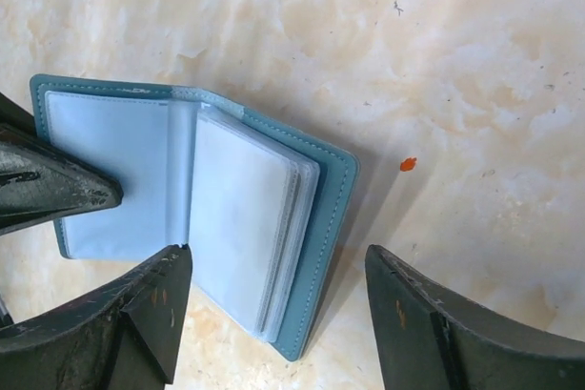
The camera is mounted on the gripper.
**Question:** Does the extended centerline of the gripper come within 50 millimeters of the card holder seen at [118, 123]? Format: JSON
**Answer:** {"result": false}

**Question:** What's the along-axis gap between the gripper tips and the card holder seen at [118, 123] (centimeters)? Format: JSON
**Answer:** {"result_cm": 6.4}

